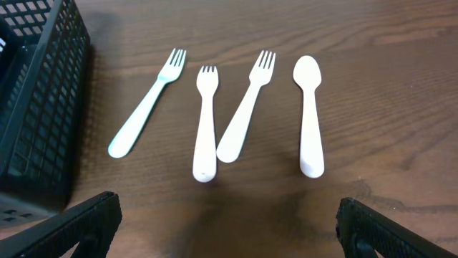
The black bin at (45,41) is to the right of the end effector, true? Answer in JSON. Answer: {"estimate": false}
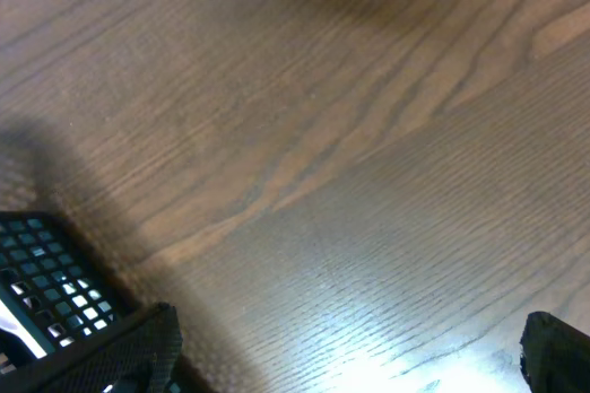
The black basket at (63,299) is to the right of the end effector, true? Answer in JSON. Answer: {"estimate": false}
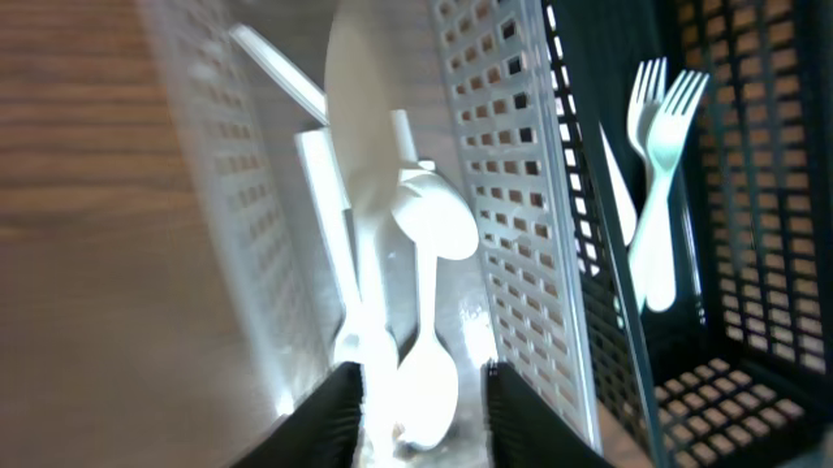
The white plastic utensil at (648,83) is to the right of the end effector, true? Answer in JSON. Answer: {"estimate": true}
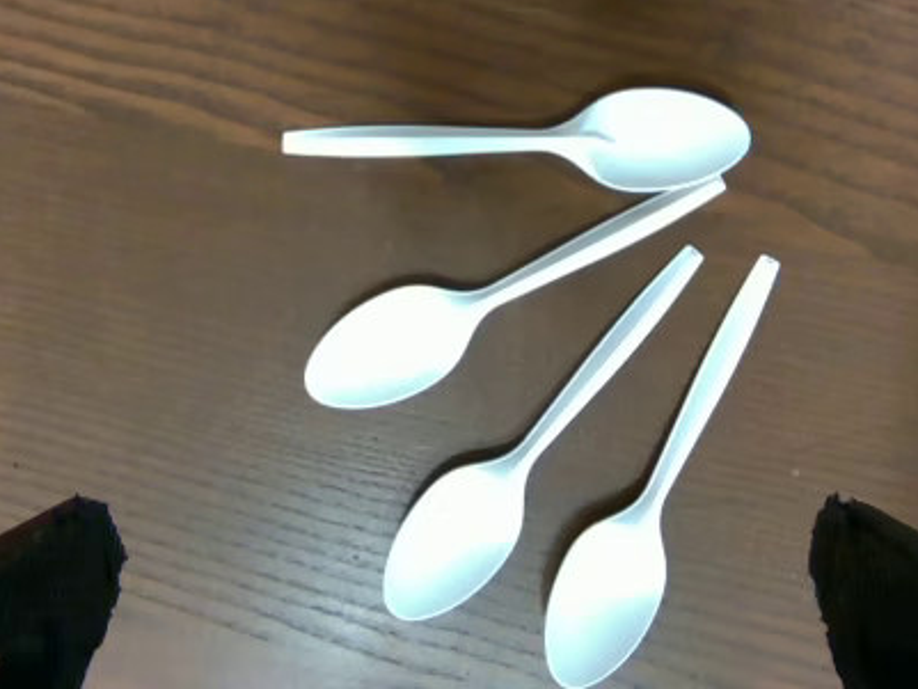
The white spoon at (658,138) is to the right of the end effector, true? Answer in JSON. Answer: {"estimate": true}
